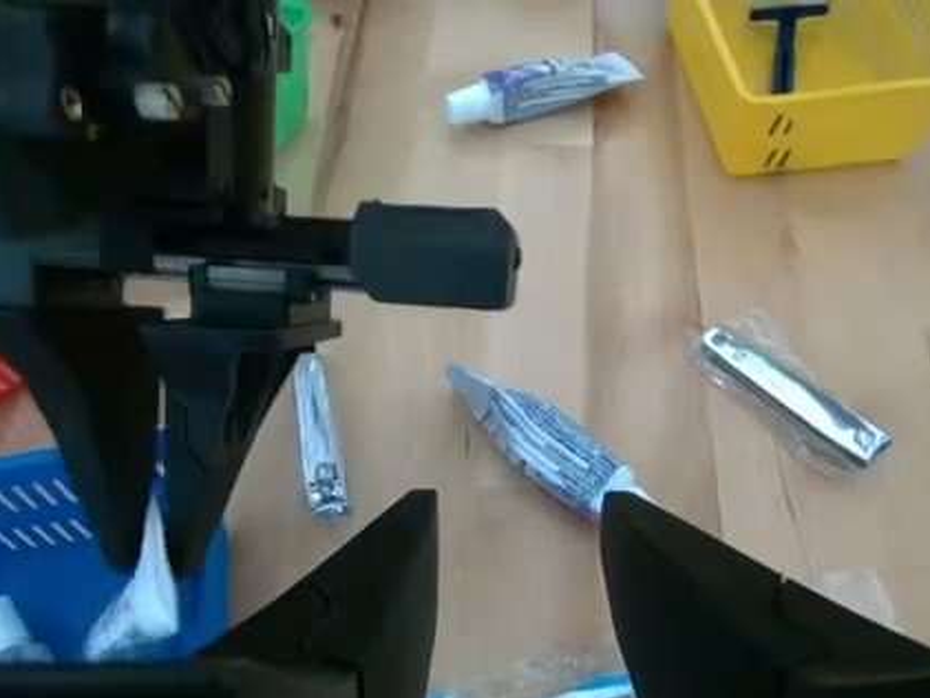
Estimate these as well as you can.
Decreasing the gripper's distance from the crinkled tube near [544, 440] requires a lateral move to the right.
In image terms, to be aligned with the gripper, the silver packet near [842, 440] must travel to the left.
